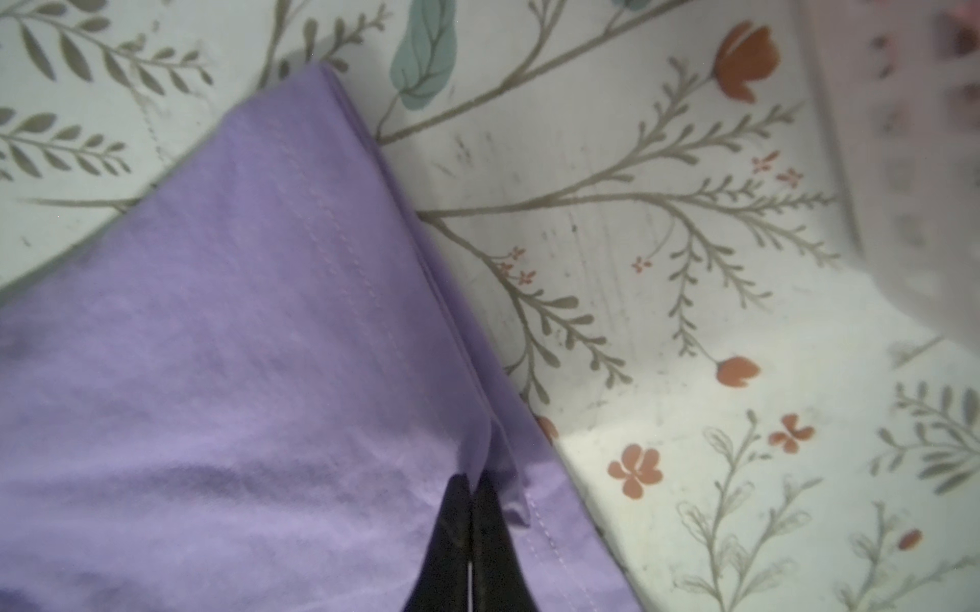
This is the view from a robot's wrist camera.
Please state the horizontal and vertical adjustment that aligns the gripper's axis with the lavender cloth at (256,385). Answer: left by 59 millimetres, up by 24 millimetres
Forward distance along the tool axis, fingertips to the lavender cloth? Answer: approx. 14 millimetres
